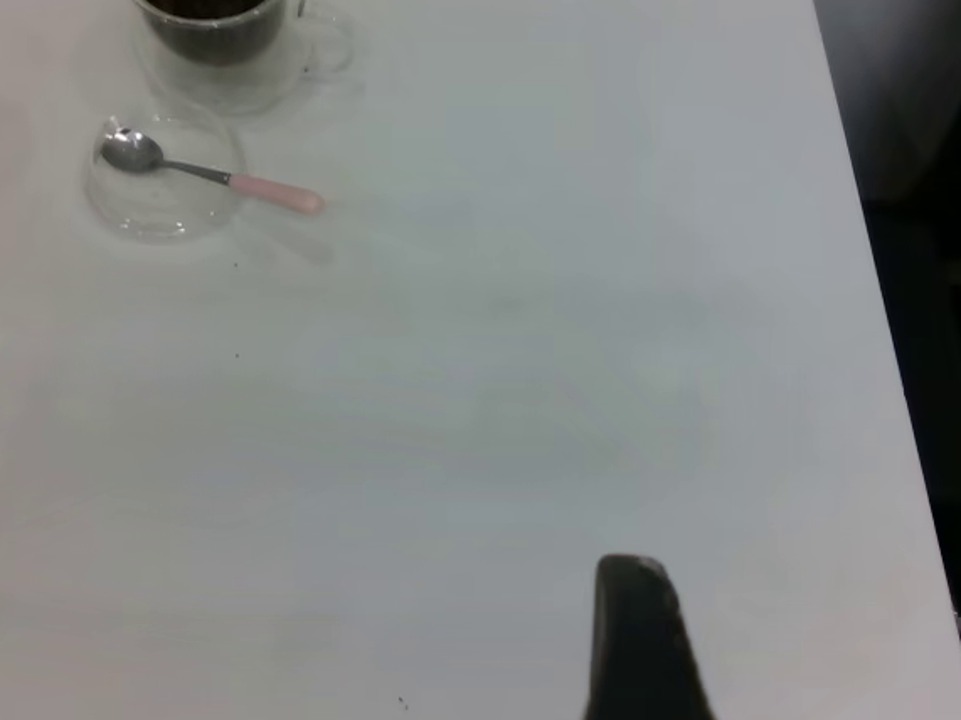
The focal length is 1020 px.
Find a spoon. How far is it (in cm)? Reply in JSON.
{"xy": [130, 148], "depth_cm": 56.4}
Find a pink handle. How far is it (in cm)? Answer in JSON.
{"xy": [305, 202], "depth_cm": 55.6}
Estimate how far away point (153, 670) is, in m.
0.44
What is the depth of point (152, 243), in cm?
54.1
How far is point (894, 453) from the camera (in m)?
0.51
